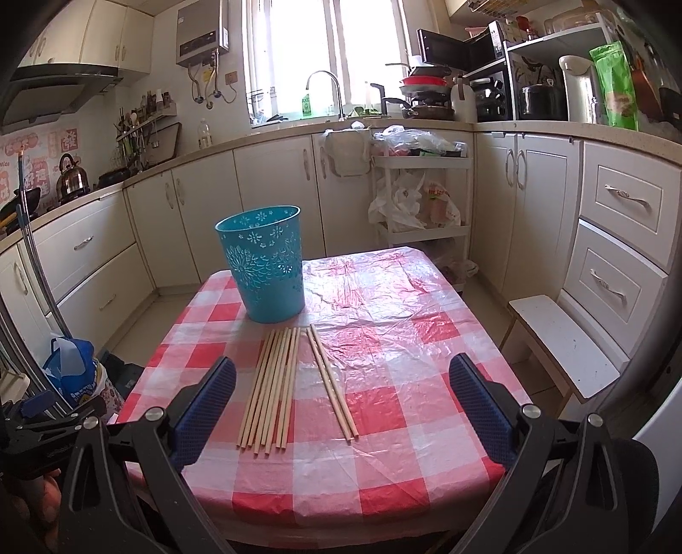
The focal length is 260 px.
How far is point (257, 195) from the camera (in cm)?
113.6
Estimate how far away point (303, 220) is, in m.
1.21
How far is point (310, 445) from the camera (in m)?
0.21
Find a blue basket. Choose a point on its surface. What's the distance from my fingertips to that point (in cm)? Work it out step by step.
Where the fingertips would meet: at (345, 357), depth ≈ 12.9 cm
Blue basket: at (261, 241), depth ≈ 32.7 cm
Forward = object depth - fingertip depth = 32.7 - 12.9 = 19.8 cm
Right of the fingertips ≈ -10.7 cm
Down from the fingertips ≈ -9.4 cm
Straight-line distance = √(forward² + right² + down²) = √(19.8² + (-10.7)² + (-9.4)²) = 24.4 cm
